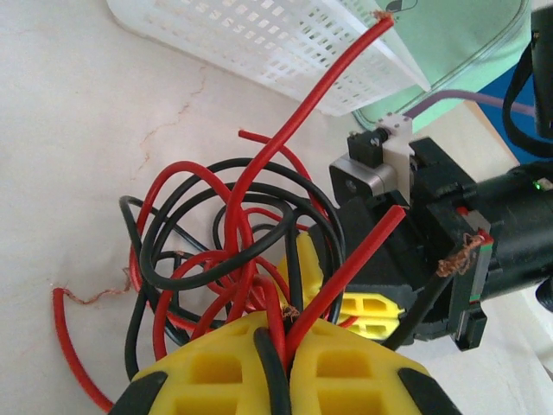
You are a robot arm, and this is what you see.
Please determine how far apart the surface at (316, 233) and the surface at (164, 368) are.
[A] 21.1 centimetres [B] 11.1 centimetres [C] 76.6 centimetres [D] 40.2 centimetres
[B]
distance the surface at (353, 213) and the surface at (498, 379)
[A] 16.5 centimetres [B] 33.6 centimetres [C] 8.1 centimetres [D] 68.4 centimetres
[B]
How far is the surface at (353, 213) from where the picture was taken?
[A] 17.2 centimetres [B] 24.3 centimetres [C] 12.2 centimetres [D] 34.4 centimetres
[A]
